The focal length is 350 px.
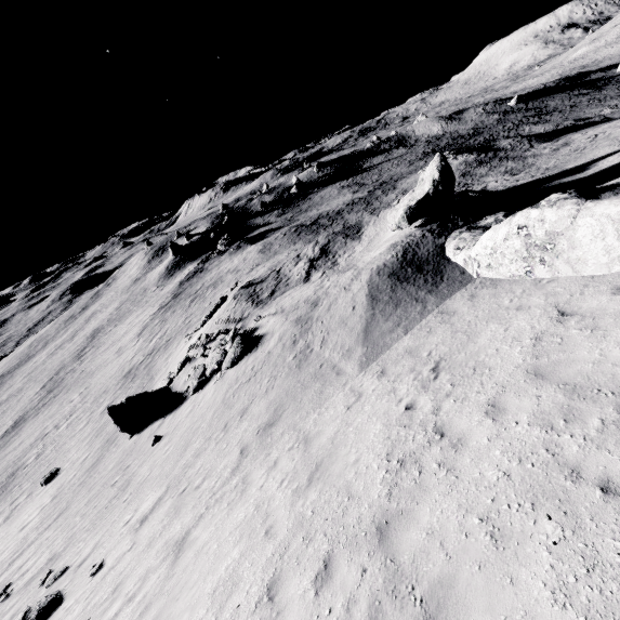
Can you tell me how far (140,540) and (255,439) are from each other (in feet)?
14.6

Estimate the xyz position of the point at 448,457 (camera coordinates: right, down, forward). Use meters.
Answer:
(2.46, 2.61, 6.31)

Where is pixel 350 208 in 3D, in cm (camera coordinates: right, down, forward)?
(590, -1522, 5139)

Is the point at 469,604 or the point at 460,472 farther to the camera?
the point at 460,472

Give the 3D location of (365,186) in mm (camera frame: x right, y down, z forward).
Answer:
(11087, -25082, 69817)

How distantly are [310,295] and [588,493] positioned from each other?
17200 mm

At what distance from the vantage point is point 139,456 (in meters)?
17.7

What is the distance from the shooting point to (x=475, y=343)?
9.13 m

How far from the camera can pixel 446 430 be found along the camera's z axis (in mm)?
6965

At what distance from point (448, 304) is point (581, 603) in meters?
9.48

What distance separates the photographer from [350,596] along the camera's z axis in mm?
5084

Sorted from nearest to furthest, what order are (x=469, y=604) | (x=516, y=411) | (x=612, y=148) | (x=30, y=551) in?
(x=469, y=604), (x=516, y=411), (x=30, y=551), (x=612, y=148)

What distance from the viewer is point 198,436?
14704 mm

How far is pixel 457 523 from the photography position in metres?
5.11

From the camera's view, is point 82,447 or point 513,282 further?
point 82,447

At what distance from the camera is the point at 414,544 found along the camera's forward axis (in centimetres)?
520

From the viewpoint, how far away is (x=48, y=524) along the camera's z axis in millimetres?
18278

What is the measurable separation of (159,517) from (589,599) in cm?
1129

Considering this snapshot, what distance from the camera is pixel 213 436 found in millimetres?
13740

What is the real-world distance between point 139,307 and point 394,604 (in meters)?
66.7

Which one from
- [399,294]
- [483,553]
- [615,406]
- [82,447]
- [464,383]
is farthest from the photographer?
[82,447]

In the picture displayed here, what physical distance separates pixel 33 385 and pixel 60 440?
107 feet

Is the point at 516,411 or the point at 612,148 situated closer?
the point at 516,411
